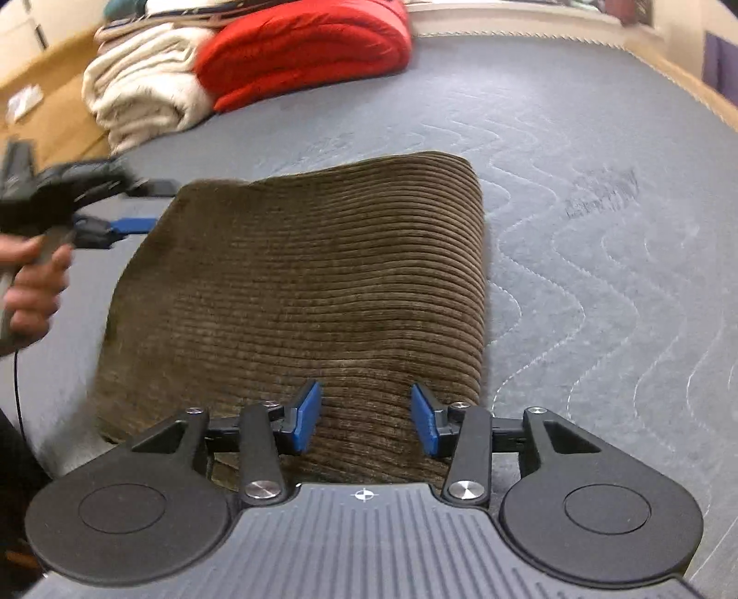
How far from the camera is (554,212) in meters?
0.32

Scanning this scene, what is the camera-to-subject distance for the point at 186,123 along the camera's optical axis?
851 mm

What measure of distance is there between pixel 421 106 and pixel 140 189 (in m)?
0.51

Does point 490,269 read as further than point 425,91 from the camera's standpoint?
No

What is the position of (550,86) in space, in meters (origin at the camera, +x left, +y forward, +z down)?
(-0.393, 0.548, -0.476)

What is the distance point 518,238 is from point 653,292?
0.479 feet

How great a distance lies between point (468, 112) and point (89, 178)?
551 millimetres

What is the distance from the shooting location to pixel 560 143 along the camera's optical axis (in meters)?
0.40

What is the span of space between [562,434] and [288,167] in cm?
52.3

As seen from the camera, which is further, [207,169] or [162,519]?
[207,169]

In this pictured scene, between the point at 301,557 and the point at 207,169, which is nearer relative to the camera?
the point at 301,557

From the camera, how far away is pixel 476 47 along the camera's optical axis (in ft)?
2.71

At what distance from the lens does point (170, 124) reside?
874 millimetres

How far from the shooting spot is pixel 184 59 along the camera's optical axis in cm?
74.1

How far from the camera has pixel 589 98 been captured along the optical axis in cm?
49.3

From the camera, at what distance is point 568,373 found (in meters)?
0.22

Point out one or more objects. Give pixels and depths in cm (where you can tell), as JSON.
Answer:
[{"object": "pants", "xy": [300, 295]}, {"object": "red blanket", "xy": [305, 46], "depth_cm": 67.8}, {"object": "grey mattress", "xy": [600, 231], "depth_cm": 29.1}]

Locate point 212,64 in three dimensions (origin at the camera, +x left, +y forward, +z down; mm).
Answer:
(428, 722, -690)
